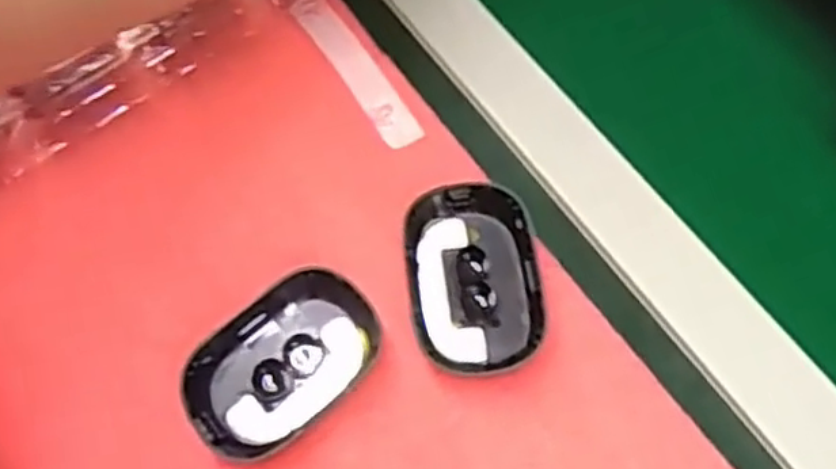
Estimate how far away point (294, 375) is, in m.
0.378
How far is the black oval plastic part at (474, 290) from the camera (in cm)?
40.3
